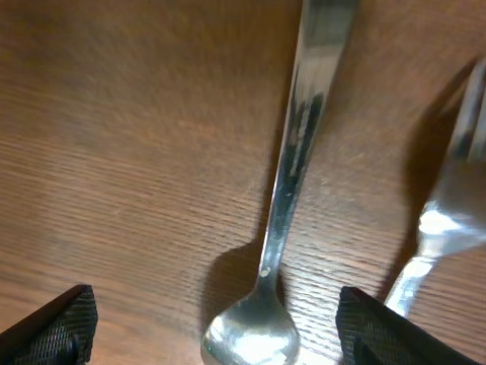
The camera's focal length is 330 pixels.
What side-to-side motion aligns the claw with the utensil handle located at (419, 267)?
Answer:
right: 8 cm
Could you tell me the side and height adjustment to line the gripper up with the metal utensil located at (469, 207)?
Answer:
right: 9 cm, up: 2 cm
How far ahead of your fingertips is the utensil handle located at (419, 267), counting only the way the gripper faces?
Answer:
around 4 cm
